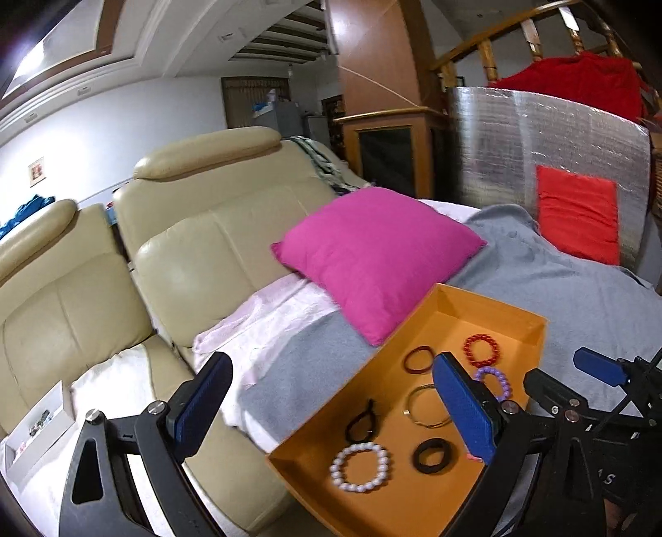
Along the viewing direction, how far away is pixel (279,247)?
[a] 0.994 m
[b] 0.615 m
[b] 0.615 m
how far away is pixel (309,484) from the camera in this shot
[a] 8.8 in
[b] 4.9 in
[a] 8.8 in
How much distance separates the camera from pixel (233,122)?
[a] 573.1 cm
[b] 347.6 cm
[b] 347.6 cm
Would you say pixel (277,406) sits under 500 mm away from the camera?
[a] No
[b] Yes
[b] Yes
